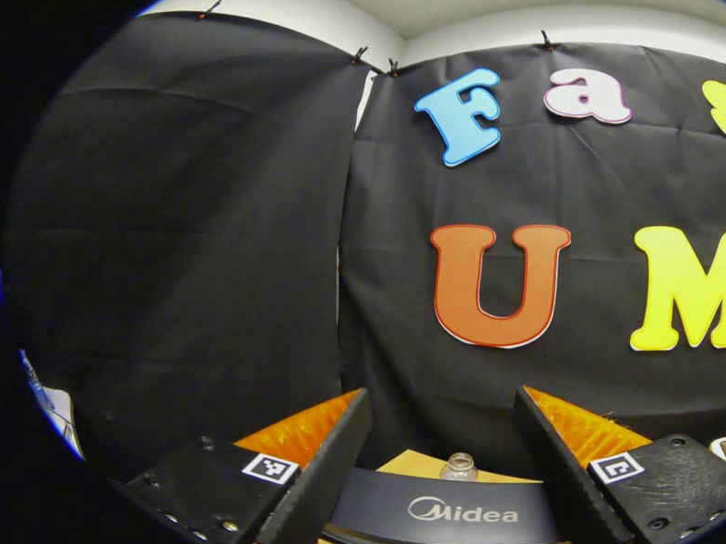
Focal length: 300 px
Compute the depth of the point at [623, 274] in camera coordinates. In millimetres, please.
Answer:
403mm
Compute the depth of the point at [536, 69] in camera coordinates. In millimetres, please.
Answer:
515mm
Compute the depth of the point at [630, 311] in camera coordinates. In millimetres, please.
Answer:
385mm
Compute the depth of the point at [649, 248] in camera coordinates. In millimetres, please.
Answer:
367mm
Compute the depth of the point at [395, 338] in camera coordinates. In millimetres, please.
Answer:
683mm
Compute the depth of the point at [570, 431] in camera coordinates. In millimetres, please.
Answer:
79mm
